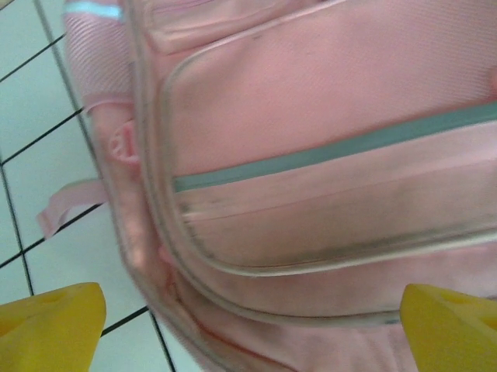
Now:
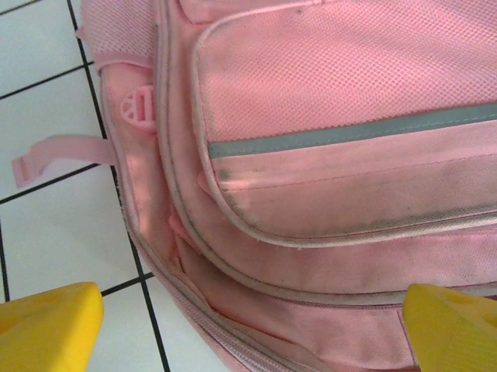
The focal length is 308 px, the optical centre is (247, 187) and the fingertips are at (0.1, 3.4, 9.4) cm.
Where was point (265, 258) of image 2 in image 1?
[243, 285]
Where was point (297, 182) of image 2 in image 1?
[252, 211]
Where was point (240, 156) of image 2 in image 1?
[200, 189]
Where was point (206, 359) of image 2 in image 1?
out of view
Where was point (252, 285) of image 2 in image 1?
[235, 310]
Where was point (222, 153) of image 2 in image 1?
[184, 186]
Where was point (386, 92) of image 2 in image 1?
[336, 113]
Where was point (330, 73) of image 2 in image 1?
[284, 99]
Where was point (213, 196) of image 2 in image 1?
[178, 228]
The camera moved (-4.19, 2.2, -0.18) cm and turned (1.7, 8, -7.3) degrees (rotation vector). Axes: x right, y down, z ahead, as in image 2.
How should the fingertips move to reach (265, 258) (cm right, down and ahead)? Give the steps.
In image 1: (243, 285)
Lens distortion: small
Without the rotation = (243, 285) rotated by (-1.7, -8, 7.3) degrees = (186, 293)
Disparity in x = 186 - 265 = -79 px
Pixels from centre = 186 - 247 = -61 px
Depth = (focal length * move right - pixels from centre * move ahead) / disparity = (308 * (-4.19) - (-61) * (-0.18)) / (-79) = (-1290.52 - 10.98) / (-79) = -1301.5 / (-79) = 16.5 cm
Right of the camera = (x - centre x) * depth / focal length = (265 - 247) * 16.5 / 308 = 1.0 cm
Down from the camera = (y - centre y) * depth / focal length = (258 - 187) * 16.5 / 308 = 3.8 cm
Offset = (right, down, depth) - fingertips = (1.0, 3.8, 16.5) - (0.1, 3.4, 9.4) = (0.9, 0.4, 7.1) cm
Would closing now pinch that exact spot? no
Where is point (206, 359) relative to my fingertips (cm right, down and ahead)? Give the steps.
In image 1: out of view, so can't triangulate
Depth ≈ 19.9 cm
Right of the camera = (x - centre x) * depth / focal length = (206 - 247) * 19.9 / 308 = -2.6 cm
Down from the camera = (y - centre y) * depth / focal length = (359 - 187) * 19.9 / 308 = 11.1 cm
Offset = (right, down, depth) - fingertips = (-2.6, 11.1, 19.9) - (0.1, 3.4, 9.4) = (-2.7, 7.7, 10.5) cm
Would closing now pinch that exact spot? no
